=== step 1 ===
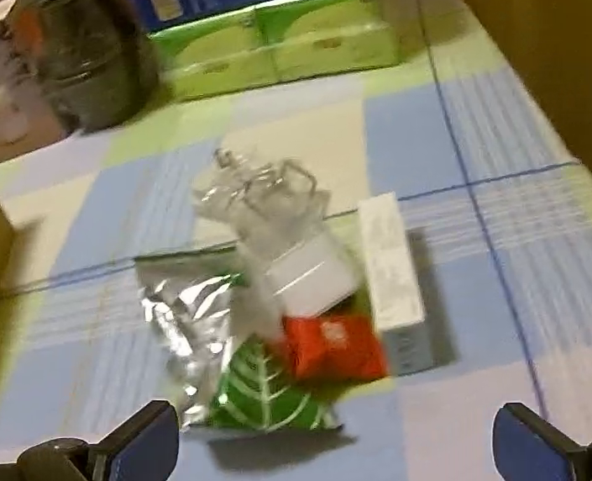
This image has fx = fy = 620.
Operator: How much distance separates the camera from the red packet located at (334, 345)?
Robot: 35.1 cm
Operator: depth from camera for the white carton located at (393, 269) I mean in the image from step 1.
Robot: 36.2 cm
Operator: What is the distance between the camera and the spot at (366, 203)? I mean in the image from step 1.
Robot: 42.2 cm
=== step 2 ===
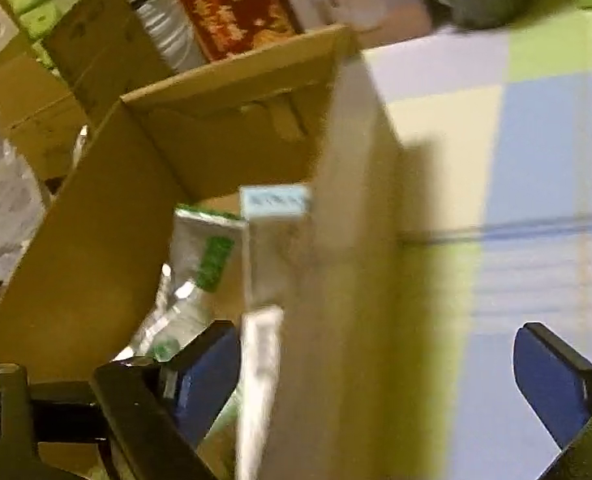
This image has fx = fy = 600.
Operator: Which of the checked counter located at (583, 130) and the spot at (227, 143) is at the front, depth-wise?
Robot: The checked counter located at (583, 130)
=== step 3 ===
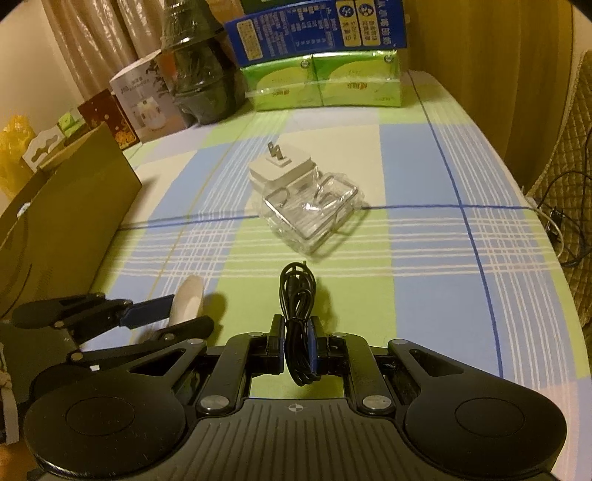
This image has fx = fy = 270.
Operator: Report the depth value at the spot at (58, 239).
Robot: 22.8 cm
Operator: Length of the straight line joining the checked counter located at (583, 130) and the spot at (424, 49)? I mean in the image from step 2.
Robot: 22.3 cm
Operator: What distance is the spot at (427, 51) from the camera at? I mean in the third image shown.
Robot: 43.4 cm
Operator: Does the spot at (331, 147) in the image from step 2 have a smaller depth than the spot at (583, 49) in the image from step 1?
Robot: Yes
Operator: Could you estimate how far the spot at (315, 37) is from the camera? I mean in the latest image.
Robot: 32.0 cm
